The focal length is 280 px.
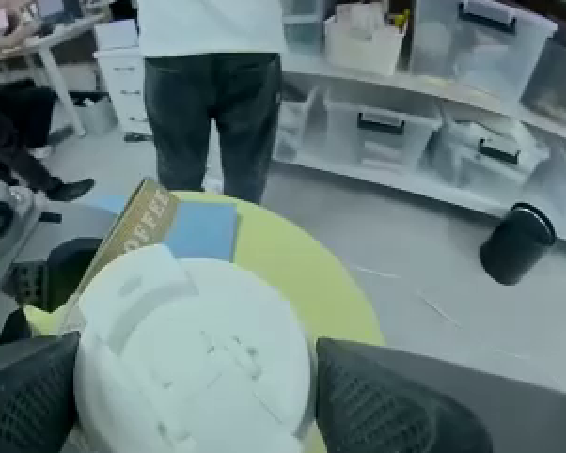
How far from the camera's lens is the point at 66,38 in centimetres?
120.0

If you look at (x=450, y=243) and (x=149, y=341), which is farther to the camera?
(x=450, y=243)

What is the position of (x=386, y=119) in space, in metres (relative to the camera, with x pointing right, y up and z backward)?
(0.382, 0.371, -0.997)

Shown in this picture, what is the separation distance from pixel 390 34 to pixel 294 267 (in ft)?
2.617

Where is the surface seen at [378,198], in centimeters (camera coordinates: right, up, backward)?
(44.8, 12.6, -135.2)

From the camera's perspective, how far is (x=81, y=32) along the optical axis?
1.417 metres

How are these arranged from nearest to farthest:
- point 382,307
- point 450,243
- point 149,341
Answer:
point 149,341 → point 382,307 → point 450,243

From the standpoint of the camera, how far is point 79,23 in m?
1.261

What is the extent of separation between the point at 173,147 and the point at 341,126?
2.276 feet

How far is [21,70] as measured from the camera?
1763 millimetres

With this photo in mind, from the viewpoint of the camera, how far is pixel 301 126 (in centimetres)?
114.0

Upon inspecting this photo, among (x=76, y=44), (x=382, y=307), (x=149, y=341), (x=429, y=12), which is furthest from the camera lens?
(x=76, y=44)

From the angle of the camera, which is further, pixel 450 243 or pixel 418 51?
pixel 450 243

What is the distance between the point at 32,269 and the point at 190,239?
0.805 feet

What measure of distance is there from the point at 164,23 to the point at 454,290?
50.73 inches

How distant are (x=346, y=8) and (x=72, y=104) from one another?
1737 mm

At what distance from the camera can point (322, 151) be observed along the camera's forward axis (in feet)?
4.060

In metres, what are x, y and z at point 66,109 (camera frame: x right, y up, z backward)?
(-1.405, 0.787, -1.432)

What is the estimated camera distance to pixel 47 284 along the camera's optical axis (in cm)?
12.6

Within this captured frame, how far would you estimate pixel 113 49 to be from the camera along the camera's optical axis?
3.789ft

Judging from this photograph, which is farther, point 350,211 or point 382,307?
point 350,211

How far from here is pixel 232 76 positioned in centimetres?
55.9

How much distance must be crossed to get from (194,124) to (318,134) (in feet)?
2.331
